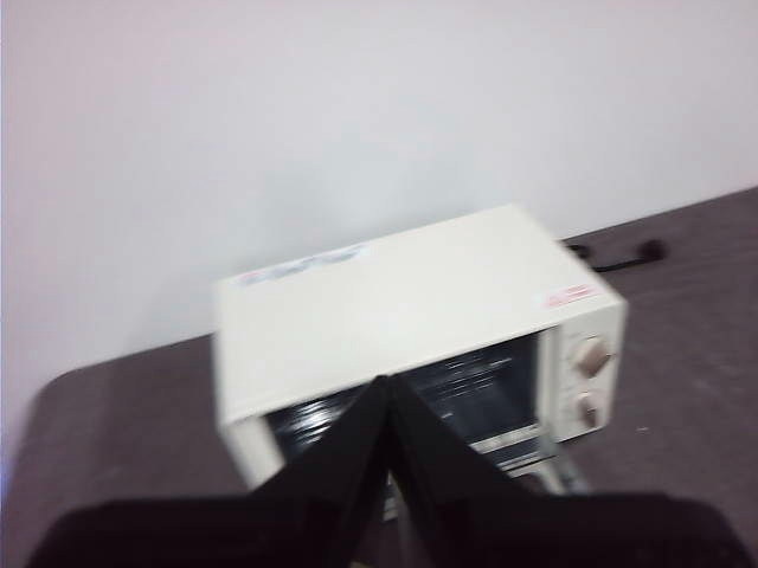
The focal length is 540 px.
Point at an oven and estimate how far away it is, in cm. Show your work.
Location: (415, 302)
Edges: (213, 342), (620, 350)
Size in pixels = √((620 − 213)² + (350 − 342)²) = 407 px
True size ≈ 38.3 cm
Depth = focal length × true size ÷ size in pixels = 540 × 38.3 ÷ 407 = 50.8 cm
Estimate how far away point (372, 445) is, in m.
0.095
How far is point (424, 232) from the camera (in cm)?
61.8
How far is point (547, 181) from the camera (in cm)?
85.8
